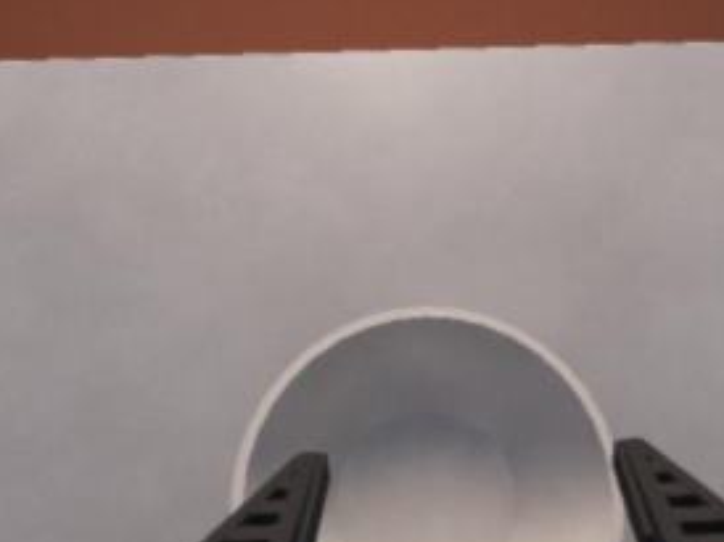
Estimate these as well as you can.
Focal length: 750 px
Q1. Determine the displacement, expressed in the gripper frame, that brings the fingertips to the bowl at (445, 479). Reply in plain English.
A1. 0.5 cm to the left, 5.9 cm down and 6.7 cm forward in the hand's frame.

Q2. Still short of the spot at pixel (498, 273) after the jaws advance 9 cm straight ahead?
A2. Yes

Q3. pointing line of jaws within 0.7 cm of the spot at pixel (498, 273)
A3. No

